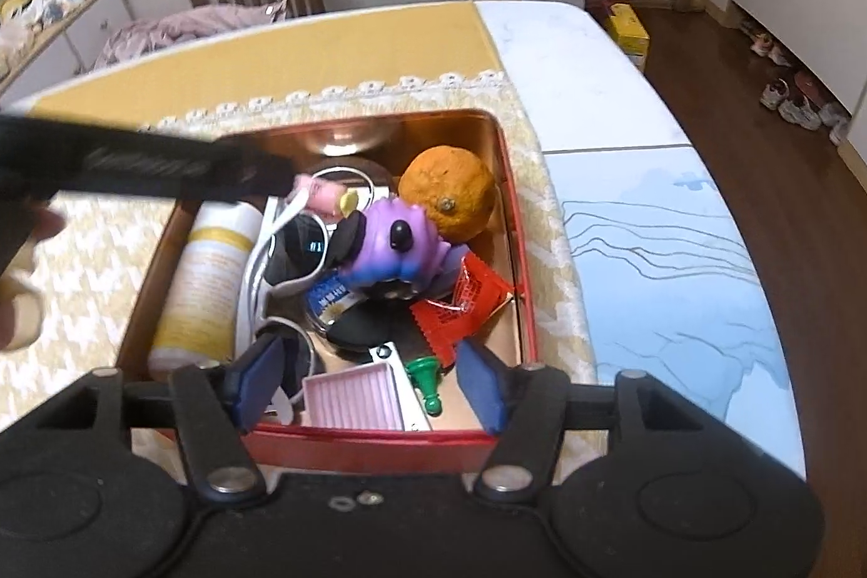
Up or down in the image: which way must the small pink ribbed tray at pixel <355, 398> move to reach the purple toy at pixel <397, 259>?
up
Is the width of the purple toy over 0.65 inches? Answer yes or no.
yes
